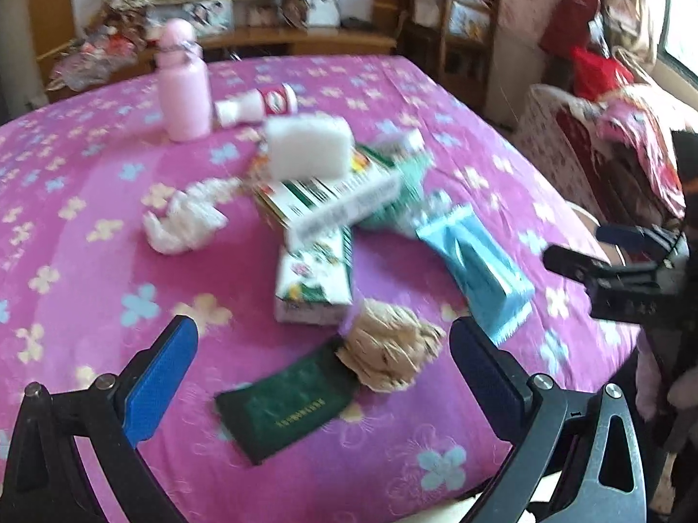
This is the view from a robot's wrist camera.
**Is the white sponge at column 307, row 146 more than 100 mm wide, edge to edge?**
nope

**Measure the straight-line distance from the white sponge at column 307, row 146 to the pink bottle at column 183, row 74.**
Close to 238 mm.

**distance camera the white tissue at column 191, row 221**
Roughly 227 mm.

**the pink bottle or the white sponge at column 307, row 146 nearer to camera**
It looks like the white sponge is nearer.

